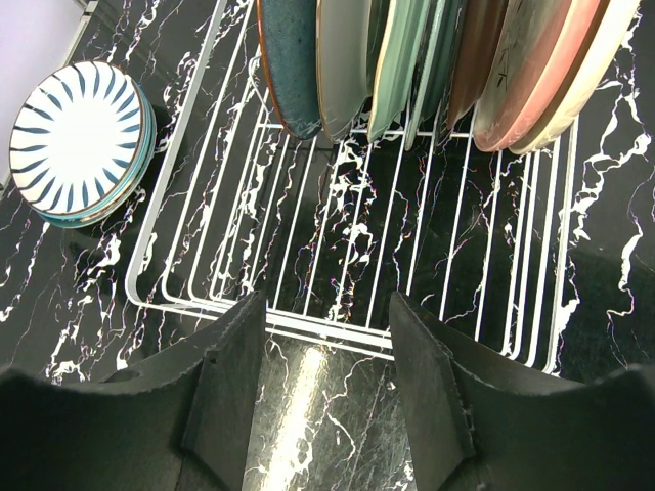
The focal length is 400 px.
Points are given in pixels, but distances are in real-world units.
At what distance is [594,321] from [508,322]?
0.210 ft

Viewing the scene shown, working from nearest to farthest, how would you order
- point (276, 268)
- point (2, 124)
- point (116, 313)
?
point (276, 268) → point (116, 313) → point (2, 124)

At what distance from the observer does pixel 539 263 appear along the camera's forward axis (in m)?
0.34

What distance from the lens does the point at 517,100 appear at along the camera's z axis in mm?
261

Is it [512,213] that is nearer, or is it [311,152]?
[512,213]

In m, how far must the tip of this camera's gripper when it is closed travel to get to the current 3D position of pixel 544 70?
0.18

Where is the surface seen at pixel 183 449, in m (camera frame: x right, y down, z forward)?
(-0.025, 0.034, 0.068)

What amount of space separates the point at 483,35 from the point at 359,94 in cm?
11.0

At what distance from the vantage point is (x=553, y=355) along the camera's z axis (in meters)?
0.32

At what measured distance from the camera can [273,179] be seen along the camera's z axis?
440 millimetres

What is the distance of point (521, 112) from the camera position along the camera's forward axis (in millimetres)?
244

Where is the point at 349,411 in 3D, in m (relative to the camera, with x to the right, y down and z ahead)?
(0.016, 0.143, 0.352)

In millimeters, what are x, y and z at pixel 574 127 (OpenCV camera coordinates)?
(220, -111, 359)

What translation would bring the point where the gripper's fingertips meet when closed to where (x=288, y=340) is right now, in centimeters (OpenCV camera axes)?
(-4.0, 6.8, 23.7)

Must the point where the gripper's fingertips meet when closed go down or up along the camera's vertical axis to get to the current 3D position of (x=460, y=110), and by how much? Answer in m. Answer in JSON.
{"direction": "up", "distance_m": 0.109}

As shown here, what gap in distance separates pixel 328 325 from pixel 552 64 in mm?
266

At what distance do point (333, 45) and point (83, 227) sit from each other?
0.42 meters

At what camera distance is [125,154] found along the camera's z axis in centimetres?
47.6

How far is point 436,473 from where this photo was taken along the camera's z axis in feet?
0.29

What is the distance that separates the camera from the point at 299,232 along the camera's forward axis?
413 mm

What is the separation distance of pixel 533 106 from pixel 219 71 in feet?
1.32

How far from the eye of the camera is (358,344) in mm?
366

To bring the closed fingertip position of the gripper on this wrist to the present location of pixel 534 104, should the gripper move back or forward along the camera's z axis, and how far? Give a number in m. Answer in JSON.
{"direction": "forward", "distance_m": 0.088}

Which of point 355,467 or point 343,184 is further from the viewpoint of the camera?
point 343,184

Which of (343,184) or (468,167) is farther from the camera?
(343,184)

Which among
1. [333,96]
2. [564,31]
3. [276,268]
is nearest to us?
[564,31]

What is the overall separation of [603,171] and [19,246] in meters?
0.68
